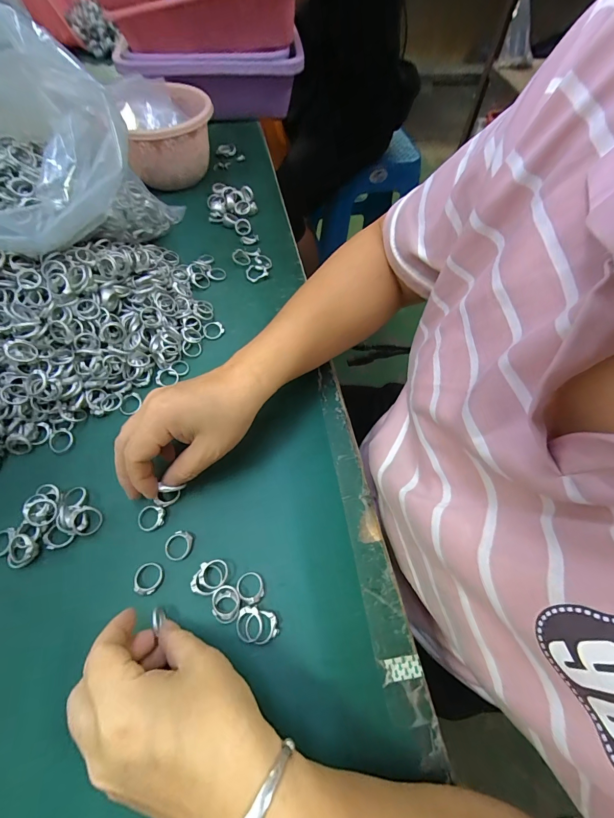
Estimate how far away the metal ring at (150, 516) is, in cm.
27.9
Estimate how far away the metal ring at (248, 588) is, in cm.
25.4
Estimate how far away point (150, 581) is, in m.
0.26
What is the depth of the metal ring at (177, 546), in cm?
26.9
